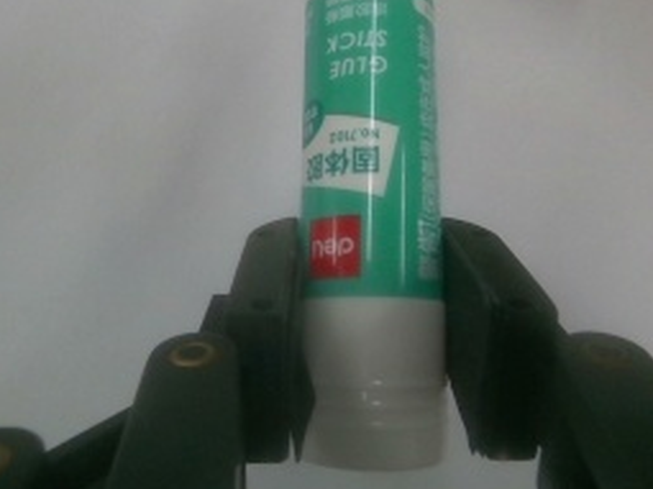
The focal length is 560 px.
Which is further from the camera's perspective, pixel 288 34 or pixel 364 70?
pixel 288 34

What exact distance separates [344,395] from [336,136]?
0.122 ft

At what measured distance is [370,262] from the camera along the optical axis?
0.078 m

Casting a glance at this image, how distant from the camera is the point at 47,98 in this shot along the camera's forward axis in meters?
0.162

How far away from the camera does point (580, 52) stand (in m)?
0.197

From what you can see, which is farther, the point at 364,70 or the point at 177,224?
the point at 177,224

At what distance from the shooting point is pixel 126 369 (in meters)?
0.143

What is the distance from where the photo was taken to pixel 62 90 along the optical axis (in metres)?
0.163

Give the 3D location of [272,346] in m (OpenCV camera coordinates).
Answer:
(-0.007, 0.013, 0.069)

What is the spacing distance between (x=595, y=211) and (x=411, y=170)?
12.4 cm

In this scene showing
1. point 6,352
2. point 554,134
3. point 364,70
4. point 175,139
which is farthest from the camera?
point 554,134

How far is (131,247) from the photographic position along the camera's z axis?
0.502 ft

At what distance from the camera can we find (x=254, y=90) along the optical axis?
0.173 metres

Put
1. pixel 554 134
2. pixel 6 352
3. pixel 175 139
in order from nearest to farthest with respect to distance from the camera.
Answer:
1. pixel 6 352
2. pixel 175 139
3. pixel 554 134

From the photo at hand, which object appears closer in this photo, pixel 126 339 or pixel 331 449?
pixel 331 449

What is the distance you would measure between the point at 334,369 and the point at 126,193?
0.102m

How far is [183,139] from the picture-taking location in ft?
0.540

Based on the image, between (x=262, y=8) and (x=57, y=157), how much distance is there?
82mm

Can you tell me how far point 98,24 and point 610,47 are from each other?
0.177 meters

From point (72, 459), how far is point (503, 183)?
148 millimetres

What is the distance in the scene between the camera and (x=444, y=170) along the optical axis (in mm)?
175

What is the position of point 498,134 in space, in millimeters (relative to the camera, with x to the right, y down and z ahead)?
(56, -36, 182)

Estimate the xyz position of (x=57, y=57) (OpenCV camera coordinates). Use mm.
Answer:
(-82, -57, 166)
